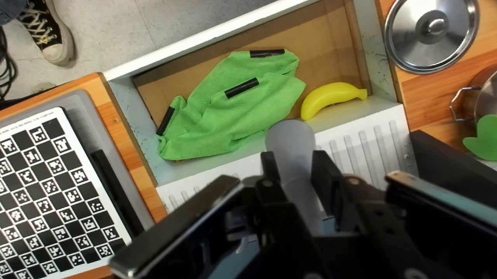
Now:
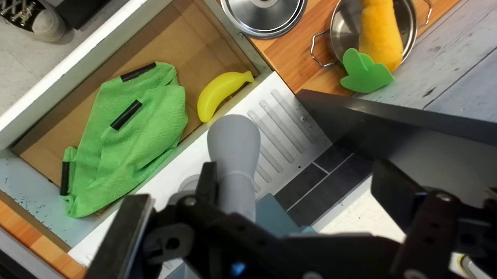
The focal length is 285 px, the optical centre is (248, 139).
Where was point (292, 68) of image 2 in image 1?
[419, 107]
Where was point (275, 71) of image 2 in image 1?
[402, 104]
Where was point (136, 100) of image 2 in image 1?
[254, 78]
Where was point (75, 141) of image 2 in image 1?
[186, 92]
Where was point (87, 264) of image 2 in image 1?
[167, 204]
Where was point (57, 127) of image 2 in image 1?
[176, 75]
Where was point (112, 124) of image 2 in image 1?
[226, 91]
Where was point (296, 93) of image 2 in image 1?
[411, 131]
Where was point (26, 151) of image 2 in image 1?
[143, 86]
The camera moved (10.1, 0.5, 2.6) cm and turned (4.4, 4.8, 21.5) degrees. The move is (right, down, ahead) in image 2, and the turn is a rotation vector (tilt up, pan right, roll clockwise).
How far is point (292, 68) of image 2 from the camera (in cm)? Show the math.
Same point in image 1: (419, 107)
Lens distortion: small
With the camera's turn undone = (419, 107) rotated by (-4.4, -4.8, -21.5) degrees = (369, 77)
Parallax in x = 369 - 292 = 77 px
Pixels from centre = 369 - 248 = 121 px
Depth = (focal length * move right - pixels from centre * move ahead) / parallax = (285 * 10.1 - 121 * 2.6) / 77 = (2878.5 - 314.6) / 77 = 2563.9 / 77 = 33.3 cm
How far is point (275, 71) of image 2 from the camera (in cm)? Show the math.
Same point in image 1: (402, 104)
Lens distortion: small
With the camera's turn undone = (402, 104) rotated by (-4.4, -4.8, -21.5) degrees = (353, 80)
Parallax in x = 353 - 275 = 78 px
Pixels from centre = 353 - 248 = 105 px
Depth = (focal length * move right - pixels from centre * move ahead) / parallax = (285 * 10.1 - 105 * 2.6) / 78 = (2878.5 - 273) / 78 = 2605.5 / 78 = 33.4 cm
